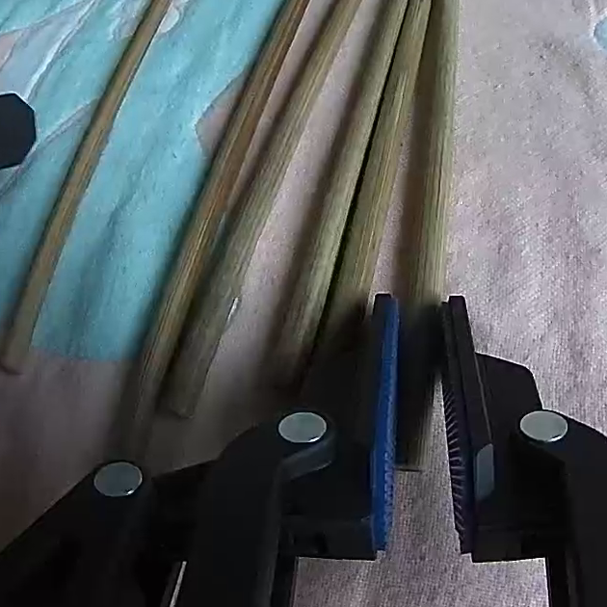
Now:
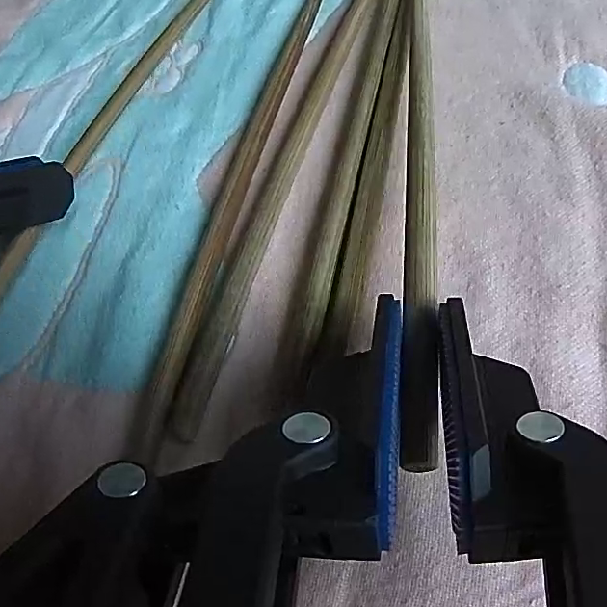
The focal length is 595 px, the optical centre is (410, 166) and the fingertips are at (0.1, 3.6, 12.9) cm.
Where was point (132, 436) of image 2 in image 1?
[121, 412]
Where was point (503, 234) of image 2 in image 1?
[536, 192]
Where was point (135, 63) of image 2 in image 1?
[130, 2]
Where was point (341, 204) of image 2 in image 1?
[357, 155]
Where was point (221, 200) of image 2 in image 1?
[223, 148]
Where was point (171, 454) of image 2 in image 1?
[165, 433]
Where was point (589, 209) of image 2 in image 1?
out of view
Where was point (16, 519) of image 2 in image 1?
[0, 506]
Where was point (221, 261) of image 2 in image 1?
[222, 215]
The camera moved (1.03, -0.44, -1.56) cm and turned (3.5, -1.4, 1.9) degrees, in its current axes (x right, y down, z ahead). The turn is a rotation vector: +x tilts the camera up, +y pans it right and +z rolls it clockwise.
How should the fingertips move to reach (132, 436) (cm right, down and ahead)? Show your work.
In image 1: (121, 412)
Lens distortion: too large to triangulate
Depth by eye ≈ 13.2 cm
Right of the camera ≈ -7.3 cm
Down from the camera ≈ 7.1 cm
From the fingertips = (right, down, depth) - fingertips = (-7.3, 7.1, 13.2) - (0.1, 3.6, 12.9) = (-7.4, 3.5, 0.3) cm
Is that point where the fingertips would close? no
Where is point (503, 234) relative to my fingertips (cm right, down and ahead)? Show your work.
In image 1: (536, 192)
Lens distortion: small
With the camera's turn undone = (536, 192) rotated by (-3.5, 1.4, -1.9) degrees = (553, 224)
Shift in x = 553 - 503 = 50 px
Pixels from centre = 553 - 410 = 143 px
Depth = (focal length · move right - pixels from centre · move ahead) / shift = (595 · 1.03 - 143 · (-1.56)) / 50 = (612.85 - (-223.08)) / 50 = 835.93 / 50 = 16.7 cm
Right of the camera = (x - centre x) · depth / focal length = (503 - 410) · 16.7 / 595 = 2.6 cm
Down from the camera = (y - centre y) · depth / focal length = (234 - 166) · 16.7 / 595 = 1.9 cm
From the fingertips = (right, down, depth) - fingertips = (2.6, 1.9, 16.7) - (0.1, 3.6, 12.9) = (2.5, -1.7, 3.8) cm
Is that point where the fingertips would close? no
